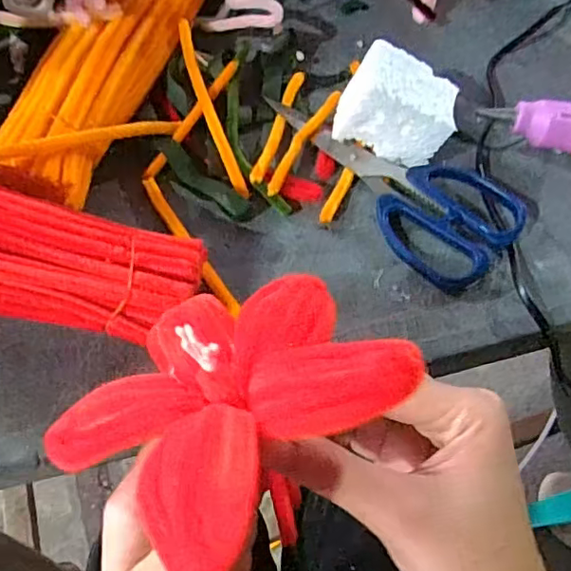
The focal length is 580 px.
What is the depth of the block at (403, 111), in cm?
34.5
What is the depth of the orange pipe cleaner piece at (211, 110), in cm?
36.8
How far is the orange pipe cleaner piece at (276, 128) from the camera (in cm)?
36.9
